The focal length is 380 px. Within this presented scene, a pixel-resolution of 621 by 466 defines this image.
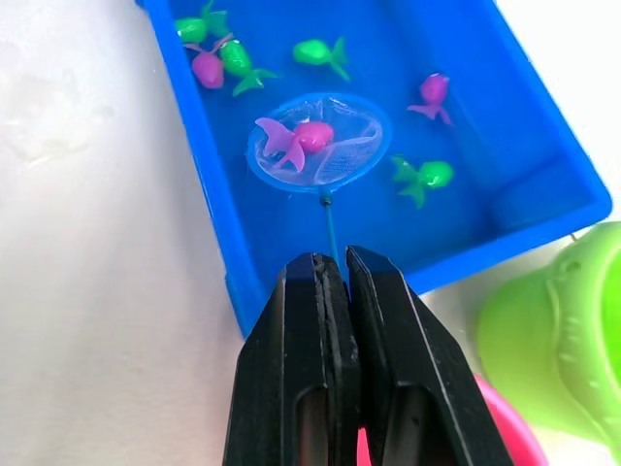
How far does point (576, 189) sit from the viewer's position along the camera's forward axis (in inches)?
7.85

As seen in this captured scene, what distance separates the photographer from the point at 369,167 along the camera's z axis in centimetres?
18.3

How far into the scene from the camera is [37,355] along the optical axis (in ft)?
0.600

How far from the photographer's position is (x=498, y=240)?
0.610ft

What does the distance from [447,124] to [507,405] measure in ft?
0.556

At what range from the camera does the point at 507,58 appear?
8.42 inches

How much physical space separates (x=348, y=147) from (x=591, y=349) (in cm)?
13.7

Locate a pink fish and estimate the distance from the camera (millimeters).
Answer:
(302, 136), 192 millimeters

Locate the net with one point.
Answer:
[345, 154]

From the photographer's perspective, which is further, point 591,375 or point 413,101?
point 413,101

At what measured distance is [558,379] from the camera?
0.548ft

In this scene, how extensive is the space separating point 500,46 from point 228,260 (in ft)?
0.636

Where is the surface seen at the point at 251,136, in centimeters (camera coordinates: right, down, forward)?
(-3.0, -4.6, 19.0)

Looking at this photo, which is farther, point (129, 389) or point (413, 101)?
point (413, 101)

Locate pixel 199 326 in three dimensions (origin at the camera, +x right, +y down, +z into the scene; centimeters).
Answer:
(-5.9, 5.1, 19.8)

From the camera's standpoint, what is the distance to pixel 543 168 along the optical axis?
21.2 centimetres

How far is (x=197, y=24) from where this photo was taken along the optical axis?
0.762 feet

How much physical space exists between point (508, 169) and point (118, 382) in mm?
248
